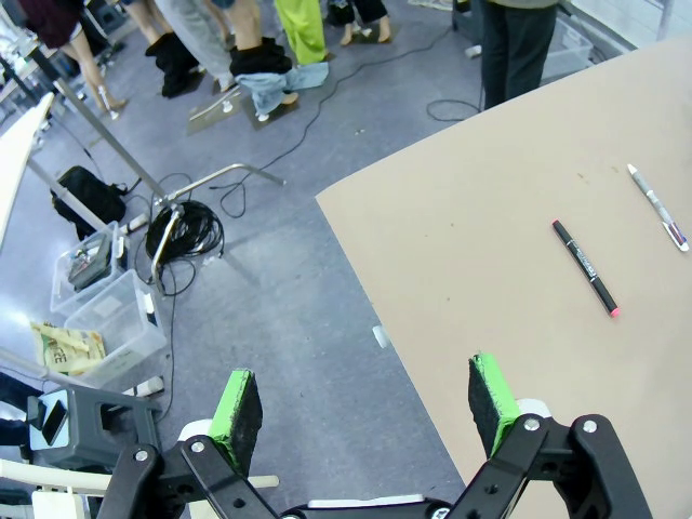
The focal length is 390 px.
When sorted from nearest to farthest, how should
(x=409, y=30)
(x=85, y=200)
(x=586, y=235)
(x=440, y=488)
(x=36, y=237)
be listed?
1. (x=586, y=235)
2. (x=440, y=488)
3. (x=85, y=200)
4. (x=409, y=30)
5. (x=36, y=237)

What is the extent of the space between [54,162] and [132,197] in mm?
1695

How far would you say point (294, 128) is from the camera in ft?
6.482

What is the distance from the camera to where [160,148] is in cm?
227.6

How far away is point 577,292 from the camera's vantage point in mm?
376

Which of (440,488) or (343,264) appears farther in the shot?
(343,264)

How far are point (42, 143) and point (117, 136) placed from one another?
5.756 feet

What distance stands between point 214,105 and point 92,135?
145.4 cm

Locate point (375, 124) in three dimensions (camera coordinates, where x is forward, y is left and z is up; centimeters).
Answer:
(183.6, -14.9, 68.5)

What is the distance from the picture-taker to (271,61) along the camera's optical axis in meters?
1.783

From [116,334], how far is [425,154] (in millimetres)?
1763

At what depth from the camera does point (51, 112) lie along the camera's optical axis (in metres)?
3.376

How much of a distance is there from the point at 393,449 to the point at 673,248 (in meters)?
1.049

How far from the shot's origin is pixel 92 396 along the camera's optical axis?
1138mm

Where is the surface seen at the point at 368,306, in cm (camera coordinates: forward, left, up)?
(141.8, -8.3, -15.2)

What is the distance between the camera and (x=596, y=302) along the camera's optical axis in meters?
0.364

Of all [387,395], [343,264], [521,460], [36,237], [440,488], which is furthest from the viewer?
[36,237]

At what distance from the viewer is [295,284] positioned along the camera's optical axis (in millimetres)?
1532

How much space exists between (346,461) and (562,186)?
1.093m

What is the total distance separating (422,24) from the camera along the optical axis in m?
2.188

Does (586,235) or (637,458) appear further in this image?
(586,235)

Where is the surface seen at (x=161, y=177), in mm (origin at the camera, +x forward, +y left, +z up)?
(2119, 1091, 516)

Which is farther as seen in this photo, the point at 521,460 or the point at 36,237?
the point at 36,237
